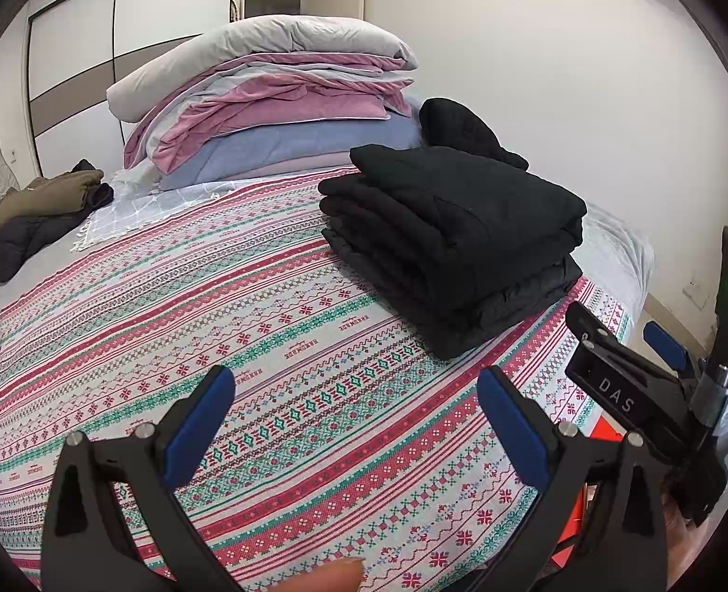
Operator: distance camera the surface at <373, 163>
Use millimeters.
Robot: The depth of the surface at <373, 163> is 381 mm.
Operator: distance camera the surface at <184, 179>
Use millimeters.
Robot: The depth of the surface at <184, 179> is 585 mm.
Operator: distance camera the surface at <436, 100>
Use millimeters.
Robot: The depth of the surface at <436, 100> is 713 mm.
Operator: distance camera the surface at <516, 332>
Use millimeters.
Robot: The depth of the surface at <516, 332> is 385 mm.
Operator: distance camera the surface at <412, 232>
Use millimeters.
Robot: The depth of the surface at <412, 232> is 315 mm.
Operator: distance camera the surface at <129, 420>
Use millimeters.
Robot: The depth of the surface at <129, 420> is 232 mm.
